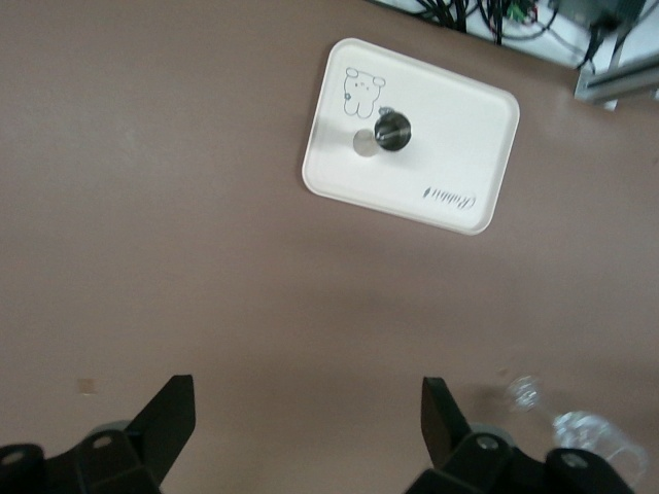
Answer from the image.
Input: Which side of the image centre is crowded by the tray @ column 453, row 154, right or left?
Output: Right.
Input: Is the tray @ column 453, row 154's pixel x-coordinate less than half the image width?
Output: No.
